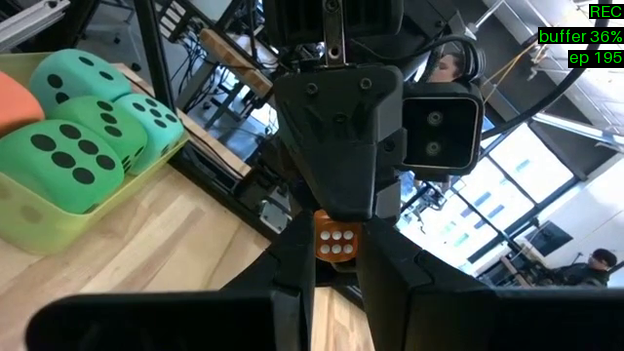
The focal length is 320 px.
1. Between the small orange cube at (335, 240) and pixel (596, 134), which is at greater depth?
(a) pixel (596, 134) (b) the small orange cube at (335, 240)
a
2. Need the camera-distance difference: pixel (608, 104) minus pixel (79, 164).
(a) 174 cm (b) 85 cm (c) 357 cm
c
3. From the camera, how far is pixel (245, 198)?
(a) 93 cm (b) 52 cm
b
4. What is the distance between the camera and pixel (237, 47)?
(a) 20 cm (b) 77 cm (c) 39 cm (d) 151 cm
d
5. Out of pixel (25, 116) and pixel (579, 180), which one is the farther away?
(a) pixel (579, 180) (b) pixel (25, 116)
a
